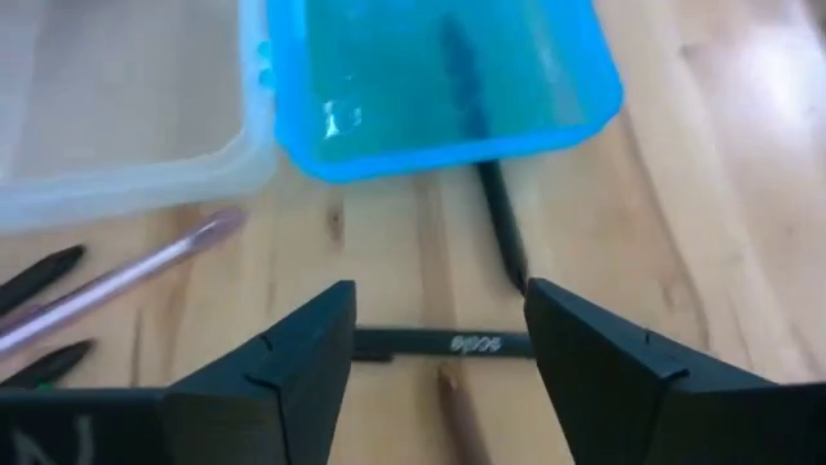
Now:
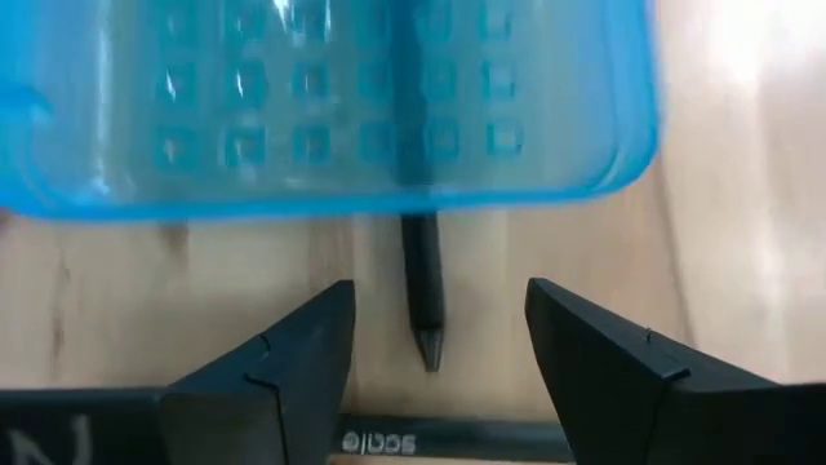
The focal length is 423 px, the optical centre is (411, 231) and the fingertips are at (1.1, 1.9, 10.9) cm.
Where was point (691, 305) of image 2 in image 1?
[678, 247]
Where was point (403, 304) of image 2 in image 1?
[494, 246]
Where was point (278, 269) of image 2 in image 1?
[400, 235]
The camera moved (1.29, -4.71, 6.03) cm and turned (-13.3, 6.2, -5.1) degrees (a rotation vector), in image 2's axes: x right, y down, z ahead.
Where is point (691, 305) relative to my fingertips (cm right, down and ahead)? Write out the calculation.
In image 1: (678, 247)
Lens distortion: small
Corrected for the turn = (678, 247) rotated by (13.3, -6.2, 5.1) degrees = (622, 171)
Shift in y = 171 - 305 = -134 px
Pixels from centre = 171 - 231 = -60 px
Depth = (focal length × move down - pixels from centre × move ahead) / shift = (423 × (-4.71) - (-60) × 6.03) / (-134) = (-1992.33 - (-361.8)) / (-134) = -1630.53 / (-134) = 12.2 cm
Right of the camera = (x - centre x) × depth / focal length = (691 - 411) × 12.2 / 423 = 8.1 cm
Down from the camera = (y - centre y) × depth / focal length = (305 - 231) × 12.2 / 423 = 2.1 cm
Offset = (right, down, depth) - fingertips = (8.1, 2.1, 12.2) - (1.1, 1.9, 10.9) = (7.0, 0.2, 1.3) cm
Between the fingers? no
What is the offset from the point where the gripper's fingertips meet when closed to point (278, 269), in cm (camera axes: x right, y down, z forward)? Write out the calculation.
In image 1: (400, 235)
Lens distortion: small
Corrected for the turn = (400, 235) rotated by (13.3, -6.2, 5.1) degrees = (357, 132)
Shift in y = 132 - 269 = -137 px
Pixels from centre = 132 - 231 = -99 px
Depth = (focal length × move down - pixels from centre × move ahead) / shift = (423 × (-4.71) - (-99) × 6.03) / (-137) = (-1992.33 - (-596.97)) / (-137) = -1395.36 / (-137) = 10.2 cm
Right of the camera = (x - centre x) × depth / focal length = (278 - 411) × 10.2 / 423 = -3.2 cm
Down from the camera = (y - centre y) × depth / focal length = (269 - 231) × 10.2 / 423 = 0.9 cm
Offset = (right, down, depth) - fingertips = (-3.2, 0.9, 10.2) - (1.1, 1.9, 10.9) = (-4.3, -1.0, -0.7) cm
Between the fingers? maybe
